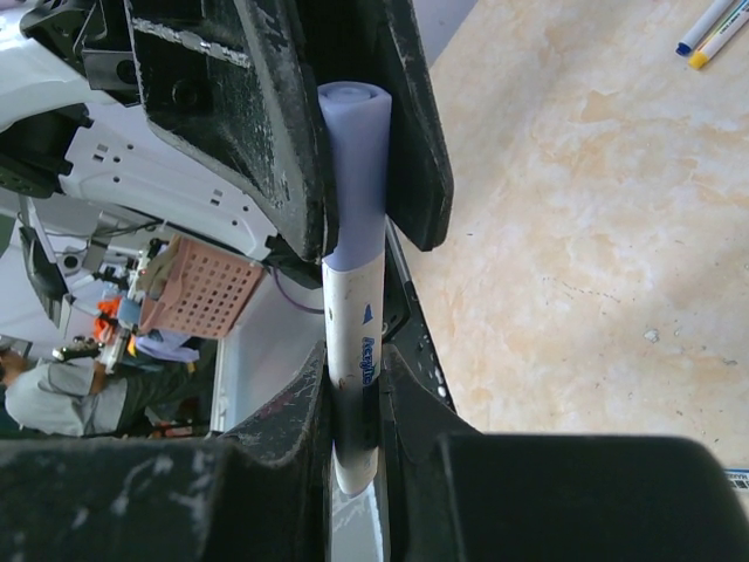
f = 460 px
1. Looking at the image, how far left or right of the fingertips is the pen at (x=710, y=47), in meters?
About 0.227 meters right, I think.
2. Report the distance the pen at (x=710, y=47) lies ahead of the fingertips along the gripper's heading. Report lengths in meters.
I'd say 0.233 meters.
